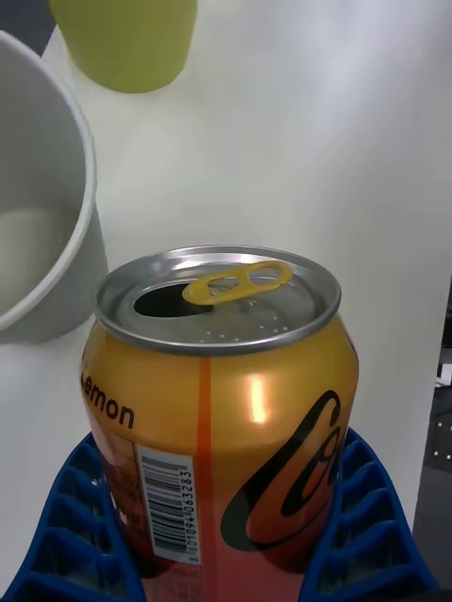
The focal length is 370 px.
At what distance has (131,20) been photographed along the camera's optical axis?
0.365 m

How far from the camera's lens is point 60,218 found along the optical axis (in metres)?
0.428

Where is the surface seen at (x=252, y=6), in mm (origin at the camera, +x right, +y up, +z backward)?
(42, 438, -540)

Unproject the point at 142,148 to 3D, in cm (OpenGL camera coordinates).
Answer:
(-10.5, 19.9, -47.3)

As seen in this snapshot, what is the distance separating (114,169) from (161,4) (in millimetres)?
179

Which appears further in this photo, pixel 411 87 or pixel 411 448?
pixel 411 87

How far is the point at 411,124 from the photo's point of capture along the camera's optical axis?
55.0 cm

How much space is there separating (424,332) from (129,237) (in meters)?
0.403

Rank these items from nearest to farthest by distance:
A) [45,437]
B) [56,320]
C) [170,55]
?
[56,320]
[45,437]
[170,55]

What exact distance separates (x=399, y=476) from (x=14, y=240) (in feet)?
1.772

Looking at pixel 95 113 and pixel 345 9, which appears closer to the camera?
pixel 95 113

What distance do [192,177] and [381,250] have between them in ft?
0.896

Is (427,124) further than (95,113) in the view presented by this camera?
Yes

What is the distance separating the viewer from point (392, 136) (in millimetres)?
540

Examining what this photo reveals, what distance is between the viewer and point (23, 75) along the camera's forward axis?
22.7cm

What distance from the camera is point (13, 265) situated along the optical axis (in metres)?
0.418

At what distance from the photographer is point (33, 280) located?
42.0cm

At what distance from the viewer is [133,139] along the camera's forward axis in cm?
47.3

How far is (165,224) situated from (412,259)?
0.340 meters

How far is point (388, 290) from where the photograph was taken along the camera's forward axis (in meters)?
0.495

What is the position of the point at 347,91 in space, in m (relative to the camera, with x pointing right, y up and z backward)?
(0.180, 0.312, -0.541)

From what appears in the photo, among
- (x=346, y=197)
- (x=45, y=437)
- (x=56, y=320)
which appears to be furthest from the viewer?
(x=346, y=197)

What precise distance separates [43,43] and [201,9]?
0.224 meters
